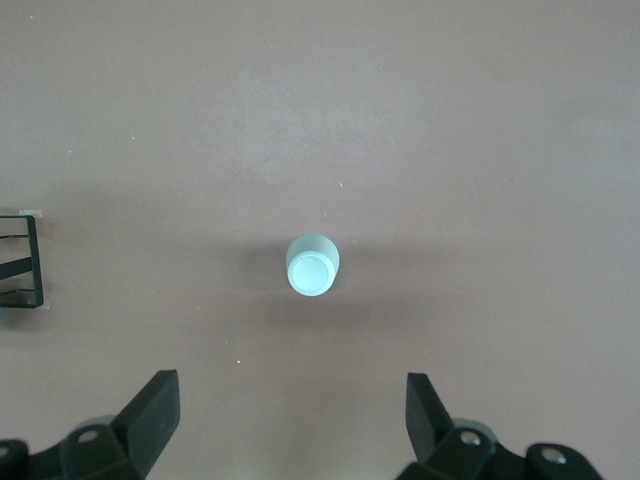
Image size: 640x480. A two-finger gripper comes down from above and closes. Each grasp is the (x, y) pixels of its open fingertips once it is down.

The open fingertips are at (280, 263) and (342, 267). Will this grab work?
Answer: Yes

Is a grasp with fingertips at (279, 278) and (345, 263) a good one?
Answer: Yes

